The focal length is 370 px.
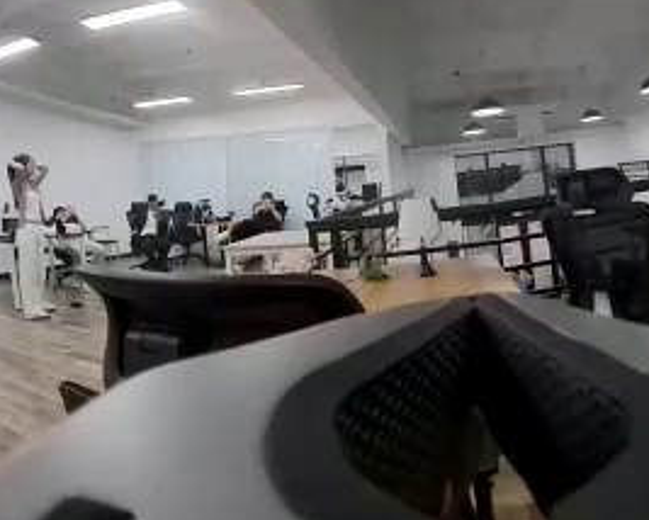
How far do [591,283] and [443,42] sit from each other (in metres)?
4.639

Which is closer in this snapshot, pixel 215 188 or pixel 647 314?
pixel 647 314

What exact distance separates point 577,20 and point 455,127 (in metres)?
2.622

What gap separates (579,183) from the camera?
119.7cm

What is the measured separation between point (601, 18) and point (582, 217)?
4637 mm

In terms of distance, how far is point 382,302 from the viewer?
1384 millimetres

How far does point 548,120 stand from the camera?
500.0 cm

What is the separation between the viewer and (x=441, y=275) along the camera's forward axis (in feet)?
5.347

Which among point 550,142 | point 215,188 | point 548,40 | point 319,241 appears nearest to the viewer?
point 319,241

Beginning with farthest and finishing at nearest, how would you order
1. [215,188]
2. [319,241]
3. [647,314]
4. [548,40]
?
[215,188], [548,40], [319,241], [647,314]

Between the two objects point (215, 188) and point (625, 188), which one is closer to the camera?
point (625, 188)

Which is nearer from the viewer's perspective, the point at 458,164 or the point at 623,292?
the point at 623,292

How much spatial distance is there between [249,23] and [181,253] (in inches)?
155.64

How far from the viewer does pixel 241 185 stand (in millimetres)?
6011

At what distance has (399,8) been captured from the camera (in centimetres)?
365.3

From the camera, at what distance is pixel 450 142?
18.005 ft

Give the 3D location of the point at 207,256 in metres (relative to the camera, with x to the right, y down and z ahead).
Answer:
(-1.839, -0.007, 6.253)

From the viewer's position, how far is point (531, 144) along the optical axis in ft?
16.566

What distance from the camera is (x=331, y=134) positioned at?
5661 millimetres

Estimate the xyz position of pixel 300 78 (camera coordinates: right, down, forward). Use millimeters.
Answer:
(-549, -2916, 5766)

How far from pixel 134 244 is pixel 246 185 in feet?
6.249

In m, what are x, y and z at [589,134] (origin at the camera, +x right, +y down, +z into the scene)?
(4.419, -1.875, 4.860)

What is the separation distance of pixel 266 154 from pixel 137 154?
2.371 meters
